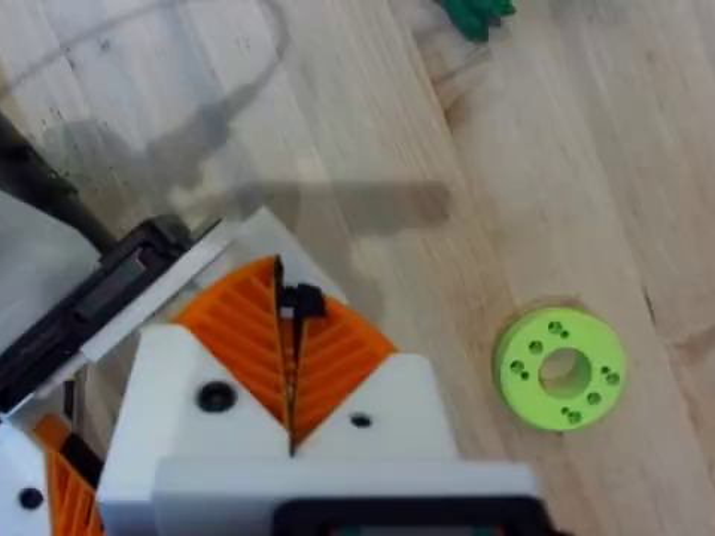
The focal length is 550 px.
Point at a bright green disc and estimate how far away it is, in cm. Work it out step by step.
Location: (560, 356)
Edges: (495, 369), (624, 369)
Size in the image = 624 − 495 = 129 px
Real size ≈ 9.0 cm
Depth = focal length × real size ÷ size in the image = 550 × 9.0 ÷ 129 = 38.4 cm
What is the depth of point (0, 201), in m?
0.166
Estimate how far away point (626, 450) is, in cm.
41.0
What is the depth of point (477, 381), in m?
0.404
